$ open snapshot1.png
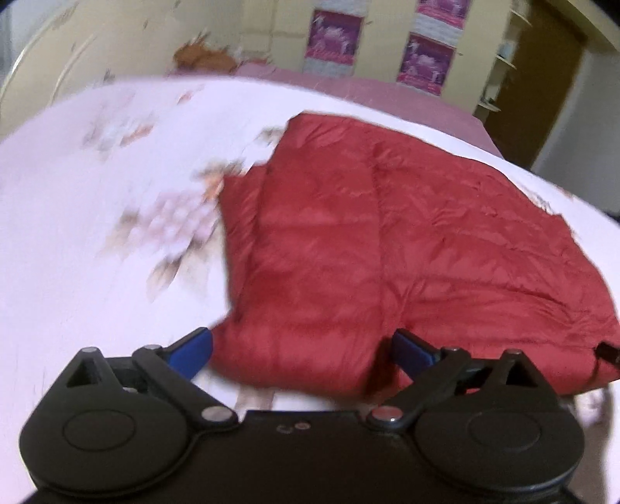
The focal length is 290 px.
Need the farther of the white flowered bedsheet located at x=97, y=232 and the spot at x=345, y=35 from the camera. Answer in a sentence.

The farther one is the spot at x=345, y=35.

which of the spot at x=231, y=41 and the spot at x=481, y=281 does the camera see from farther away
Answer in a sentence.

The spot at x=231, y=41 sits farther back.

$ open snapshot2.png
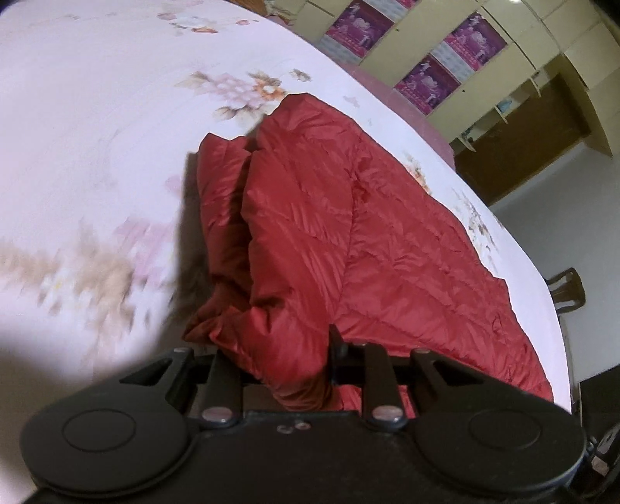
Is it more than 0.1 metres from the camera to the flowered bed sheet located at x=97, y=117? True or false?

true

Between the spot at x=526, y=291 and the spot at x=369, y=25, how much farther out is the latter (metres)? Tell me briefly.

0.99 metres more distance.

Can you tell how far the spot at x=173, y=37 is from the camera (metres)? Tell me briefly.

About 0.28 metres.

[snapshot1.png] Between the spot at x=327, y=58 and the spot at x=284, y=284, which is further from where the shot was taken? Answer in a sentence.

I think the spot at x=327, y=58.

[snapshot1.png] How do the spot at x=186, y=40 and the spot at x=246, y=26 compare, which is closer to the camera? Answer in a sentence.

The nearer one is the spot at x=186, y=40.

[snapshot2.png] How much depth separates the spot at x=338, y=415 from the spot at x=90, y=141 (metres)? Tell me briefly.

Around 0.10 metres deeper.

